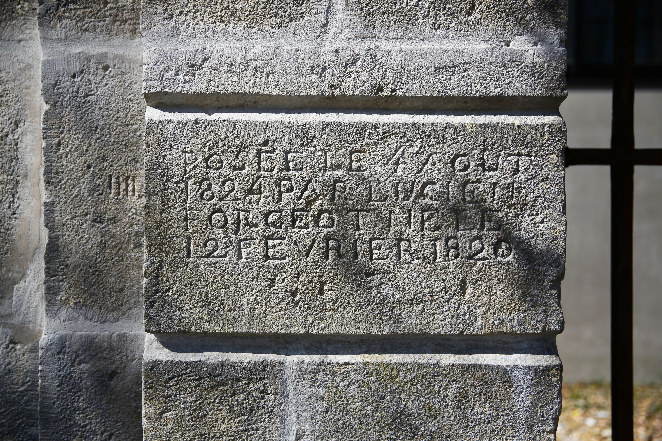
- the carved stone block at pixel (x=353, y=222) major axis length: 0.594 m
- the weathered stone at pixel (x=356, y=78) longest dimension: 0.596 m
- the carved stone block at pixel (x=353, y=222) → the weathered stone at pixel (x=356, y=78) length: 0.206 m
